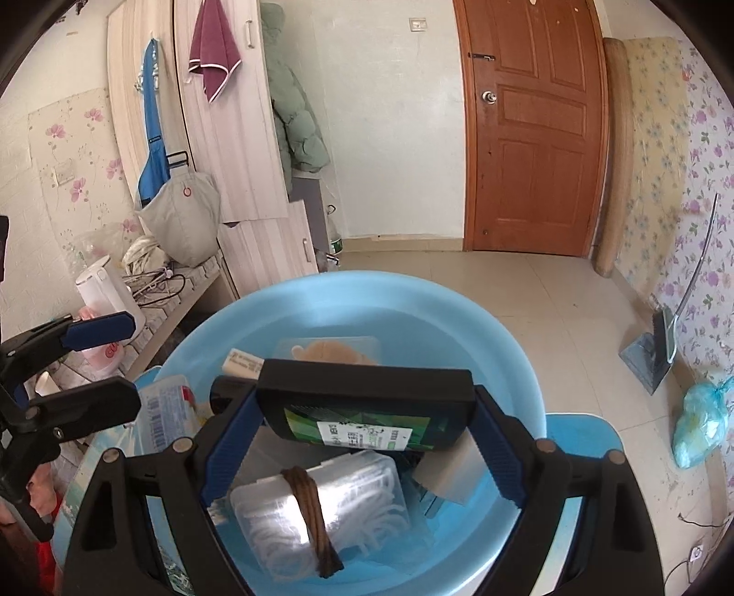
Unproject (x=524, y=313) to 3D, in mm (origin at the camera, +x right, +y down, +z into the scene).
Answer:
(698, 19, 1084)

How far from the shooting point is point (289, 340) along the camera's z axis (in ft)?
0.784

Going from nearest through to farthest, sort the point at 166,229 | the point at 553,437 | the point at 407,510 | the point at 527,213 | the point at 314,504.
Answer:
the point at 314,504, the point at 407,510, the point at 553,437, the point at 166,229, the point at 527,213

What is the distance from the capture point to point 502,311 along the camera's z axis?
3.662ft

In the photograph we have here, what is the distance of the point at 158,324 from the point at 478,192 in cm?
150.6

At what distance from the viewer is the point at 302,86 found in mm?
1047

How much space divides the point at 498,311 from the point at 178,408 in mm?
1214

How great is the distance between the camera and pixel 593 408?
2.233 ft

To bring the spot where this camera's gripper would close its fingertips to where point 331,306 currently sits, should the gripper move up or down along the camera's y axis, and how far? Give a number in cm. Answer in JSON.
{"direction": "up", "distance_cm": 3.9}

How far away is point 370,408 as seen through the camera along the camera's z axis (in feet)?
0.329

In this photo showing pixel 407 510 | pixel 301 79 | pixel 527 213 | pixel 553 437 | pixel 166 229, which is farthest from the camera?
pixel 527 213

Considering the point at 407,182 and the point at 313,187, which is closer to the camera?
the point at 313,187

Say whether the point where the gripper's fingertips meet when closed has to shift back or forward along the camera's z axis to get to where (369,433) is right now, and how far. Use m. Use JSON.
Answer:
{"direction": "back", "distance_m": 0.019}

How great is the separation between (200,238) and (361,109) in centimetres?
96.9

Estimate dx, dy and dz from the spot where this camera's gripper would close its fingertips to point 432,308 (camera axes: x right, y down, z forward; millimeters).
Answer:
(52, -37, 84)

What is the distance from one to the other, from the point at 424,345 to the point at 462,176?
4.438 ft

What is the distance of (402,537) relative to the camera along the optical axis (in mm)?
103

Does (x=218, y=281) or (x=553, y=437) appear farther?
(x=218, y=281)

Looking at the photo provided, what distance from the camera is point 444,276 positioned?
1350mm

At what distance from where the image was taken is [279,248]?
983 mm

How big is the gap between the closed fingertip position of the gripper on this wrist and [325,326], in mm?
124

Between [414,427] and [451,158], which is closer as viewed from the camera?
[414,427]

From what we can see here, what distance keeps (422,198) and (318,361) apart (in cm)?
142.2

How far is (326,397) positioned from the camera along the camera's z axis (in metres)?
0.099

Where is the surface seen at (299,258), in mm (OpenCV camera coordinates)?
(-243, -191, 1034)

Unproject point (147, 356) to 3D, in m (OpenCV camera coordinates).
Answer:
(-0.574, 0.126, 0.576)

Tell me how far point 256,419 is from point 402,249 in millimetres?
1550
